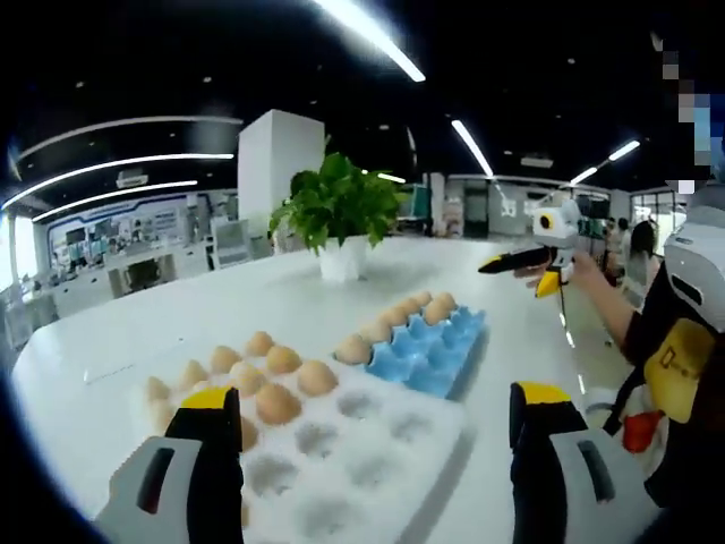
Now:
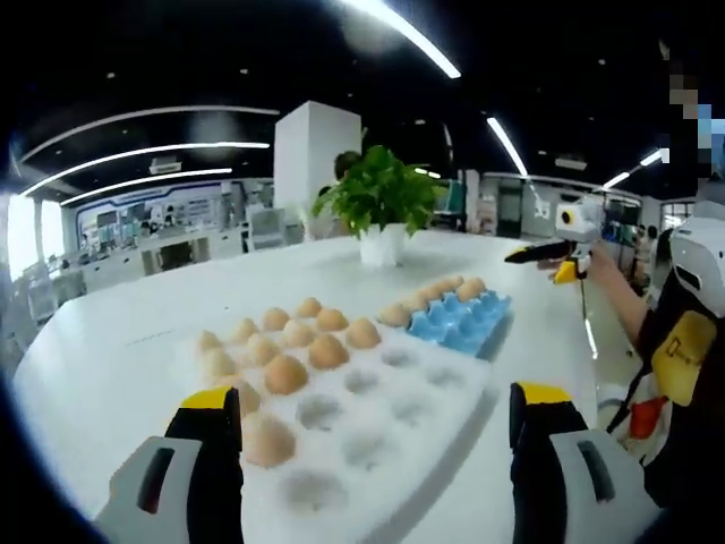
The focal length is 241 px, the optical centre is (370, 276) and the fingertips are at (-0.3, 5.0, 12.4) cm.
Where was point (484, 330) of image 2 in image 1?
[456, 358]
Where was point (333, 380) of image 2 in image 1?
[284, 436]
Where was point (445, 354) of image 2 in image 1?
[410, 397]
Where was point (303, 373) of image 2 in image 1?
[251, 428]
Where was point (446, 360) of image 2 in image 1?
[411, 404]
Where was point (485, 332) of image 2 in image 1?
[457, 362]
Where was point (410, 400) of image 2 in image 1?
[373, 453]
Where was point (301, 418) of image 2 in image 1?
[252, 482]
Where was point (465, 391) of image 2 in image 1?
[435, 437]
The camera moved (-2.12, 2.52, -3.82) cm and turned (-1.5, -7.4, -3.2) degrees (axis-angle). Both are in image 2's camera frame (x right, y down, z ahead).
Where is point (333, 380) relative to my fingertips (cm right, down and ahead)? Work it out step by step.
Same point in image 1: (284, 436)
Lens distortion: too large to triangulate
Estimated depth ~ 20.4 cm
Right of the camera ~ -3.4 cm
Down from the camera ~ 9.5 cm
Offset = (right, down, depth) - fingertips = (-3.4, 9.5, 20.4) - (-0.3, 5.0, 12.4) = (-3.1, 4.5, 8.0) cm
Between the fingers? no
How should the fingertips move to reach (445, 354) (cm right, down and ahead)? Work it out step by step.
Same point in image 1: (410, 397)
Lens distortion: too large to triangulate
Estimated depth ~ 23.7 cm
Right of the camera ~ 8.0 cm
Down from the camera ~ 8.2 cm
Offset = (right, down, depth) - fingertips = (8.0, 8.2, 23.7) - (-0.3, 5.0, 12.4) = (8.3, 3.2, 11.3) cm
Between the fingers? no
